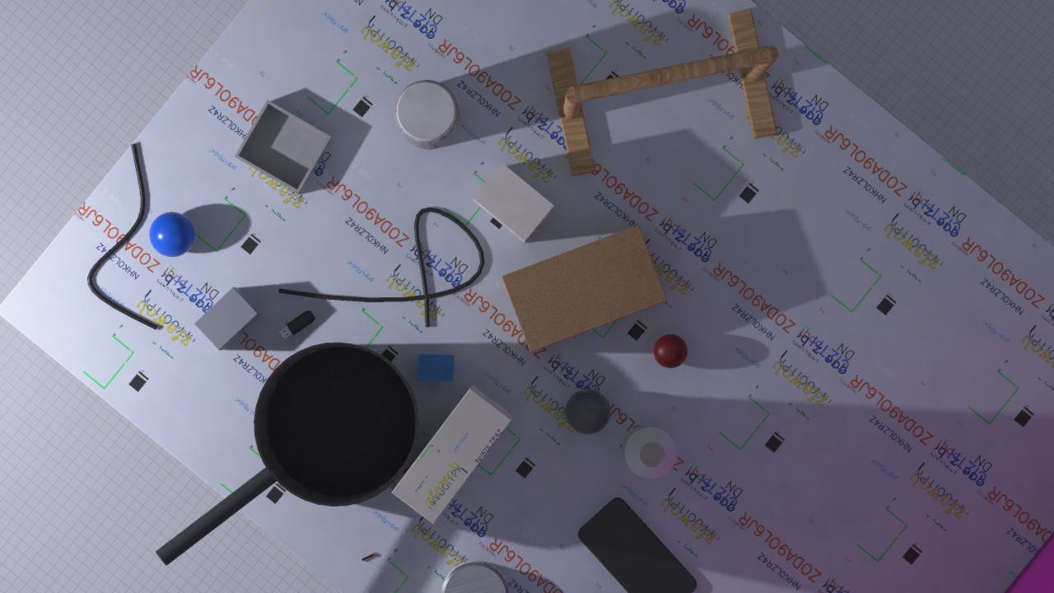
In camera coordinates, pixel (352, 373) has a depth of 363 centimetres.
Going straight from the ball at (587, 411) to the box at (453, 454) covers 23 centimetres.
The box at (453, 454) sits 341 centimetres from the camera.
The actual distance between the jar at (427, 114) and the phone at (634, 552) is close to 61 centimetres.
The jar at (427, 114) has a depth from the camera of 351 centimetres.
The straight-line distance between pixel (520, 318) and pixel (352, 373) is 23 centimetres.
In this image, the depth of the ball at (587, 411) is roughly 358 centimetres.
